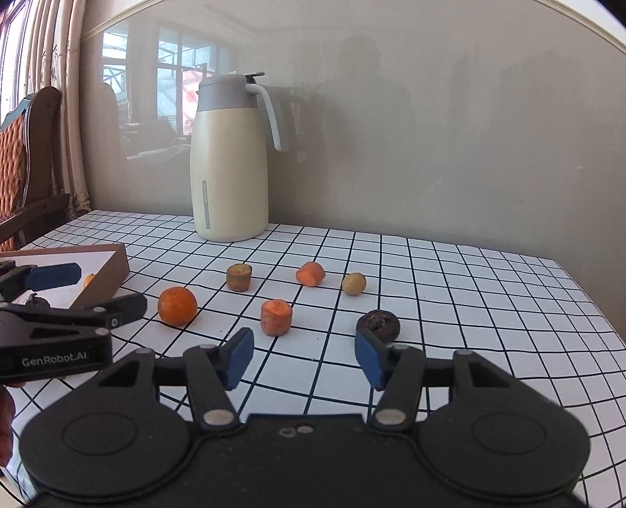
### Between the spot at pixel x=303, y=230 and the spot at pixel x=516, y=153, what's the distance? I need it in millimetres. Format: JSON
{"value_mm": 432}

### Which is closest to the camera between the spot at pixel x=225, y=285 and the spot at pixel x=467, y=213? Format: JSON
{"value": "spot at pixel x=225, y=285"}

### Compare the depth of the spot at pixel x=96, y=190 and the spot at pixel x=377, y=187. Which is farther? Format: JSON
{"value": "spot at pixel x=96, y=190"}

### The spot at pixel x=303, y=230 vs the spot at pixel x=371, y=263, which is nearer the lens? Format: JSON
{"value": "spot at pixel x=371, y=263"}

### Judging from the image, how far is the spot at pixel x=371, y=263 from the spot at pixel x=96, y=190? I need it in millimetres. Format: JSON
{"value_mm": 785}

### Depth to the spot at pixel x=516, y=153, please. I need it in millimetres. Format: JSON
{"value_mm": 401}

